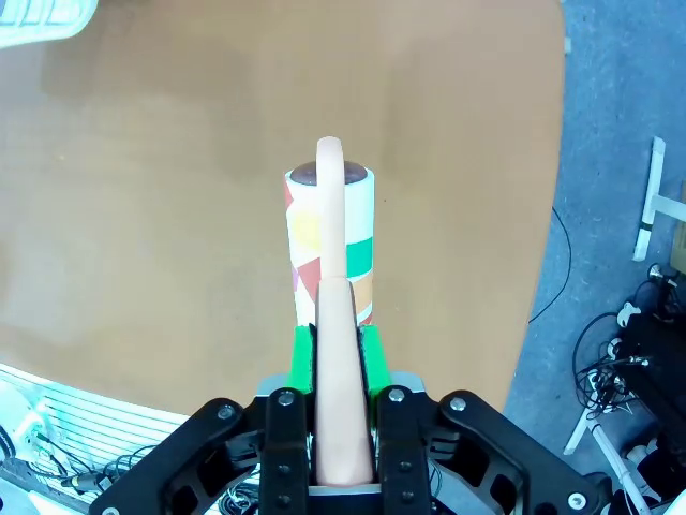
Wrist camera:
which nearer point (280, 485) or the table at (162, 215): point (280, 485)
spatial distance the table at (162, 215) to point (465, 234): 35.3 cm
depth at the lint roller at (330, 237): 17.1 cm
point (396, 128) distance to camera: 37.9 cm
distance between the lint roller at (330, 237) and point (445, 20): 31.7 cm
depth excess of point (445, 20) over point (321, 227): 16.8 cm
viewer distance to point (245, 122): 38.5 cm
